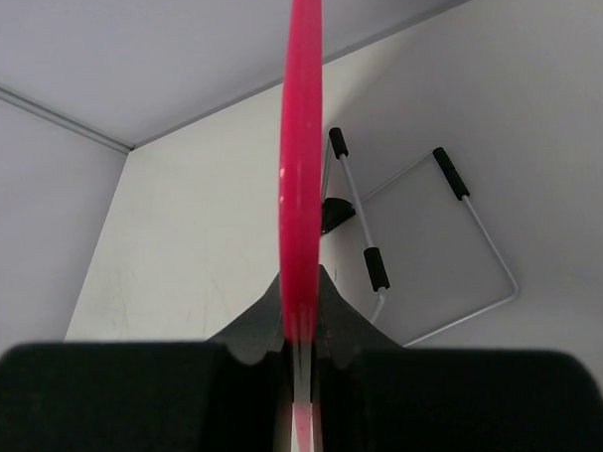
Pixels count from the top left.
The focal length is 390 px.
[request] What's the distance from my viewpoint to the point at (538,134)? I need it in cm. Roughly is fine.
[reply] 29
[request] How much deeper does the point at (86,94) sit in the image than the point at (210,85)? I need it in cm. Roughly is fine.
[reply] 14
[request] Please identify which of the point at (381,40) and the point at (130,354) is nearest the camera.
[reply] point at (130,354)
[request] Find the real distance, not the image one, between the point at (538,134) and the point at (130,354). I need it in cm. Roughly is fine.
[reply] 34
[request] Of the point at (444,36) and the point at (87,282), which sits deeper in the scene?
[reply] point at (87,282)
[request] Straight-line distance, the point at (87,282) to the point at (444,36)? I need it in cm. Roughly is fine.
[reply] 92
